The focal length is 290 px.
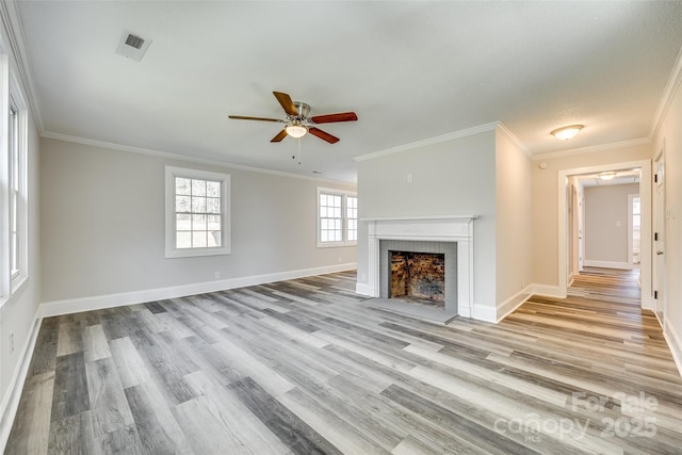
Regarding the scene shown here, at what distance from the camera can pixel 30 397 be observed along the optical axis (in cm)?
210

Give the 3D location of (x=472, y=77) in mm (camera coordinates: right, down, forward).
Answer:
(1162, -1326, 2574)

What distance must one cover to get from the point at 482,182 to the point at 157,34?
3.69m

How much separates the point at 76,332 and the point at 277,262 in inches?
144

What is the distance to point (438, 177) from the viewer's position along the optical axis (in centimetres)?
426

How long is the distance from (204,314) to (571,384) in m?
4.10

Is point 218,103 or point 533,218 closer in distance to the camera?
point 218,103

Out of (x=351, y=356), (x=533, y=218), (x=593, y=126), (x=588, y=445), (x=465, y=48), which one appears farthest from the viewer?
(x=533, y=218)

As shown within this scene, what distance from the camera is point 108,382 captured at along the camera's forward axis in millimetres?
2322

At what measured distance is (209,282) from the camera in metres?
5.53

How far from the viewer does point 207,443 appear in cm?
164

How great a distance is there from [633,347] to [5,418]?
5044mm

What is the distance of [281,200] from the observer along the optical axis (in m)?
6.73

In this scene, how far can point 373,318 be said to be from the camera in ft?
12.7

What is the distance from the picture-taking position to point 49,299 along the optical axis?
13.3ft

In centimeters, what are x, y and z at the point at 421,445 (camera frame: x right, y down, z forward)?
(44, 120, 161)

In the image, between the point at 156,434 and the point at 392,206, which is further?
the point at 392,206

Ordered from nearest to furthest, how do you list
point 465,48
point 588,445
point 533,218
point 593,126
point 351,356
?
point 588,445, point 465,48, point 351,356, point 593,126, point 533,218

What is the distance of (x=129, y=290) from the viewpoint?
4.68 meters

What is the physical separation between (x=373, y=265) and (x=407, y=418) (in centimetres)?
321

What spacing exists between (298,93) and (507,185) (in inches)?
122

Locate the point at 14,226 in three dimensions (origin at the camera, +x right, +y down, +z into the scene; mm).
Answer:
(-2789, -9, 2490)
